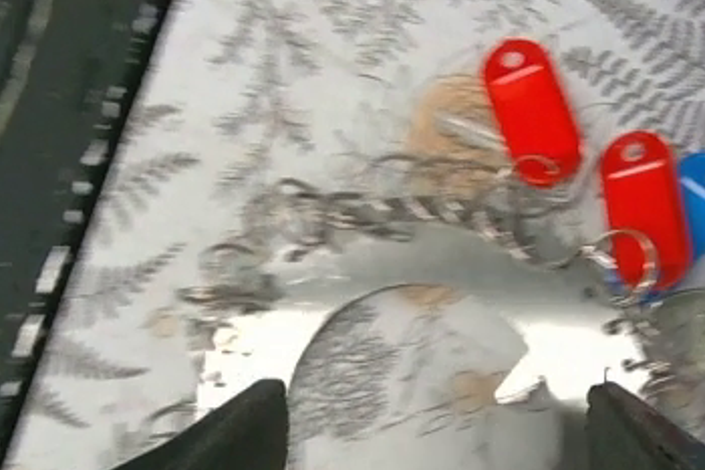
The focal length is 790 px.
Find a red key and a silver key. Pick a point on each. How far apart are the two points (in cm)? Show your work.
Red key: pixel (532, 111), depth ≈ 23.6 cm
Silver key: pixel (701, 325), depth ≈ 22.6 cm
Gap in the image plane ≈ 7.9 cm
Depth gap = 23.6 - 22.6 = 1.0 cm
Distance = sqrt(gap in the image plane^2 + depth gap^2) = sqrt(7.9^2 + 1.0^2) = 8.0 cm
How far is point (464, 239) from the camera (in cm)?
24.2
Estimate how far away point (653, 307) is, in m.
0.229
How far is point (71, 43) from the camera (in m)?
0.277
